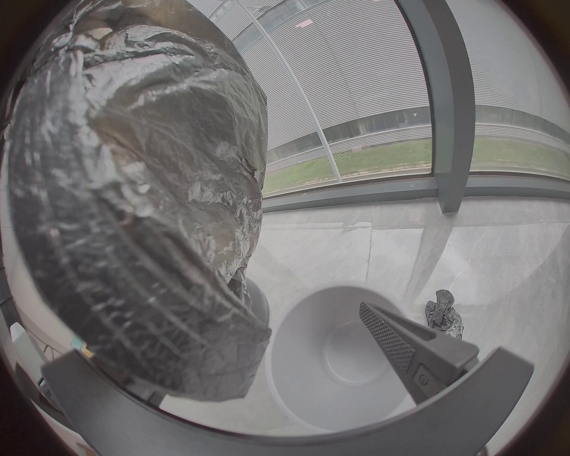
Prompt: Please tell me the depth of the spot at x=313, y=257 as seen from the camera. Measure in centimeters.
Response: ~56.9 centimeters

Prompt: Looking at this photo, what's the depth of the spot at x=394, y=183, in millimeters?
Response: ~518 millimeters

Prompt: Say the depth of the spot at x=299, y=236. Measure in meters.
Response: ~0.677 meters

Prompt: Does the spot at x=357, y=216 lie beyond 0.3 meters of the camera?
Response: yes

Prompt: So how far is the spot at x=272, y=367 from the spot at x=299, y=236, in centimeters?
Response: ~52.7 centimeters

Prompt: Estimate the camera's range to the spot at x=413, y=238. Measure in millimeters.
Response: ~405 millimeters

